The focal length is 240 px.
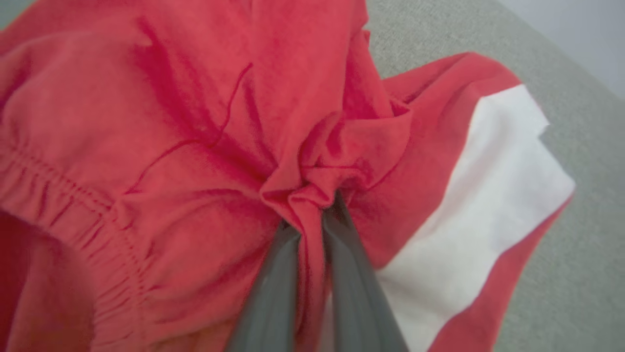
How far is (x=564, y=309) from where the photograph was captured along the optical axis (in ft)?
0.32

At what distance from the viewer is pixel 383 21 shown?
0.412 feet

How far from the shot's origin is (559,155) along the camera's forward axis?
11.6cm

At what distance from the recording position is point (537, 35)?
145mm

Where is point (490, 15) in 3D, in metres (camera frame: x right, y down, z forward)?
(0.112, -0.109, 0.142)

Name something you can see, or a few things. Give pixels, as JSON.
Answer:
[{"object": "broad white band", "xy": [492, 195]}, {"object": "garment", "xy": [161, 121]}]

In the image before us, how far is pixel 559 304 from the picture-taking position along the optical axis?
0.10m

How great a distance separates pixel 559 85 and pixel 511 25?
4.8 centimetres

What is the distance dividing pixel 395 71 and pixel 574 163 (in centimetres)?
10.7

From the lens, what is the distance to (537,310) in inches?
3.65

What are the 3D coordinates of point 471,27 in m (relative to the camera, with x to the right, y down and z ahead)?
(0.094, -0.095, 0.135)

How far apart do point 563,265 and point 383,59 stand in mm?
129

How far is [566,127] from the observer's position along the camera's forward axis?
4.85 inches

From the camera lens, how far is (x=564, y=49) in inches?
5.84
